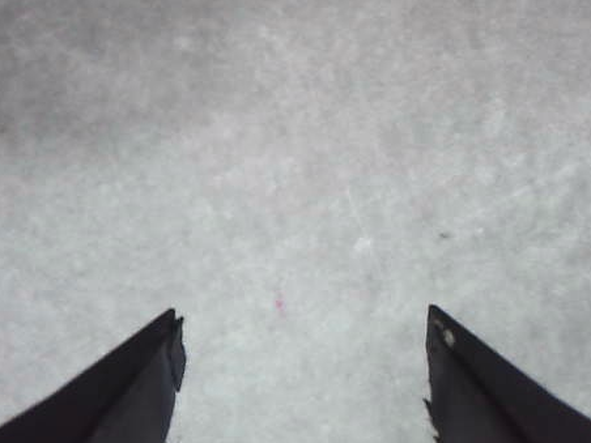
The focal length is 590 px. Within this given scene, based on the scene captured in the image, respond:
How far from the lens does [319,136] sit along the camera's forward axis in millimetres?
205

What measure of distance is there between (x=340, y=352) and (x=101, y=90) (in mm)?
134

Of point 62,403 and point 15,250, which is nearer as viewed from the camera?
point 62,403

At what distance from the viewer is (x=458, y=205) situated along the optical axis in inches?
9.03

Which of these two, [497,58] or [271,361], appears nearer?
[497,58]

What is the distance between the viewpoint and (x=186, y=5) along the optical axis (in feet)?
0.588

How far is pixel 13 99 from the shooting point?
0.583ft

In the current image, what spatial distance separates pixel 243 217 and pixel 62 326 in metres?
0.072

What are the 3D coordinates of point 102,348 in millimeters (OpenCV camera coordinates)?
(-68, 44, 214)

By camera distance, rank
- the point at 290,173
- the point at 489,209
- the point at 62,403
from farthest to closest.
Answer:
the point at 489,209 → the point at 290,173 → the point at 62,403

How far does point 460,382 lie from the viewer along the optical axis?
101mm

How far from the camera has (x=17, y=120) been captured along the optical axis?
18.0cm

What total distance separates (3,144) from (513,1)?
17.5 centimetres

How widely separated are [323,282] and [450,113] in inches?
3.11

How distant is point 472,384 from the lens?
9.7cm

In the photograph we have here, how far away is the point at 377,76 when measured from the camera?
0.203 metres

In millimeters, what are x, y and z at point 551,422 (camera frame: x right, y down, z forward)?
(36, 28, 85)

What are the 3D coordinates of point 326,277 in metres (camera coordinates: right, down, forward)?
(0.012, 0.021, 0.226)

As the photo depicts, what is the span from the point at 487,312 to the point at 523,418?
0.565 ft

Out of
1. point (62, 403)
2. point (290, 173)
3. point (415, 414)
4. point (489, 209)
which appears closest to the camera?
point (62, 403)

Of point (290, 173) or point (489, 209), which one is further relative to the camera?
point (489, 209)

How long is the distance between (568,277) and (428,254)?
0.069m

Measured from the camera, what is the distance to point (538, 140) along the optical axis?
228 mm
